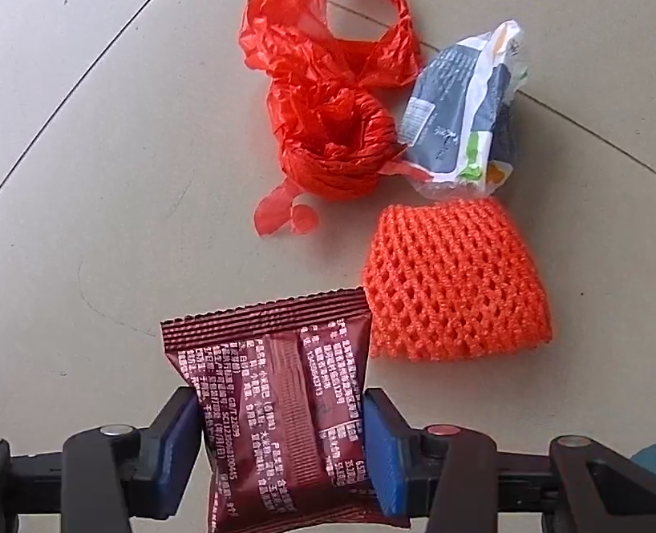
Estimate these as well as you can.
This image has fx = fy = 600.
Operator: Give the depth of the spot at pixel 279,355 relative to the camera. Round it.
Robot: 0.14m
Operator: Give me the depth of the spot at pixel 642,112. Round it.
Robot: 0.38m
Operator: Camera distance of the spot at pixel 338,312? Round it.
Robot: 0.14m
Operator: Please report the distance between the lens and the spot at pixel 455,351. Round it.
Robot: 0.29m
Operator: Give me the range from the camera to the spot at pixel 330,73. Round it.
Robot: 0.32m
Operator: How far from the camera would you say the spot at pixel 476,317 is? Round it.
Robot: 0.28m
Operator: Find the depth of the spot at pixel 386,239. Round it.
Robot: 0.30m
